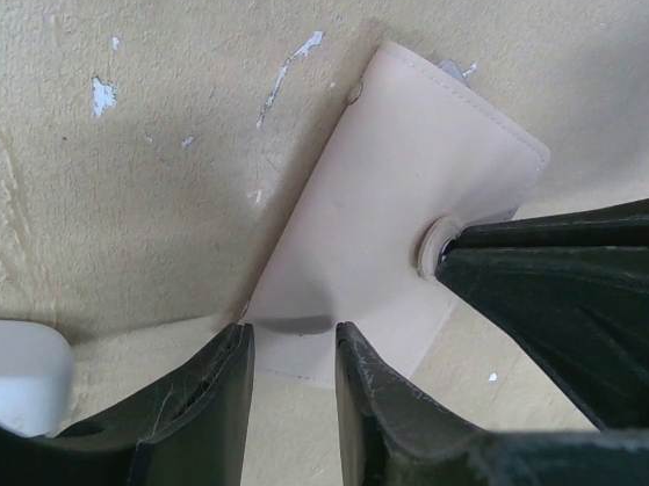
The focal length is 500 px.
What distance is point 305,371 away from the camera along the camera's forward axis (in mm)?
175

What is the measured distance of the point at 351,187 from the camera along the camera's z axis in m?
0.150

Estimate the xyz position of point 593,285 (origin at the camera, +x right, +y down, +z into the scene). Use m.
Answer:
(0.064, 0.010, 0.118)

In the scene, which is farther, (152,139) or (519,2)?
(519,2)

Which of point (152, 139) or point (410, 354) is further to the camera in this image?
point (410, 354)

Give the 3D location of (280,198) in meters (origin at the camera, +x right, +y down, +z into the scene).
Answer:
(-0.013, -0.013, 0.149)

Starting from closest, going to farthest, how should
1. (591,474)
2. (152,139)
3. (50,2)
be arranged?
(591,474) < (50,2) < (152,139)

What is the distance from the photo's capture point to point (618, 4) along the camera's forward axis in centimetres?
17.1

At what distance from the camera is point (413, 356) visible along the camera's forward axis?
187 mm

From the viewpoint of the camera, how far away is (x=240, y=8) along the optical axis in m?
0.121

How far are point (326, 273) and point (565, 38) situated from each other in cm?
11.2

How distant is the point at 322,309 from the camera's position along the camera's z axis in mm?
164

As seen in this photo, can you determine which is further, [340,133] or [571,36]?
[571,36]

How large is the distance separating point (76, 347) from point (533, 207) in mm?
171

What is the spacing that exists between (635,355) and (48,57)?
153 millimetres

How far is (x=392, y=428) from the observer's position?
0.072m

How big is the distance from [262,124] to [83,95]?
4.5cm

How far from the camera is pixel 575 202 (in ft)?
0.686

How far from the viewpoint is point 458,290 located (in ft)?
0.498

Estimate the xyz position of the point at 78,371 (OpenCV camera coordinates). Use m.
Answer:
(-0.073, 0.038, 0.146)

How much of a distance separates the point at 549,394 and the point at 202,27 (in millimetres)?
261

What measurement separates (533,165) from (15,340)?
16.2 centimetres

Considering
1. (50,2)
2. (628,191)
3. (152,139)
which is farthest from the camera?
(628,191)
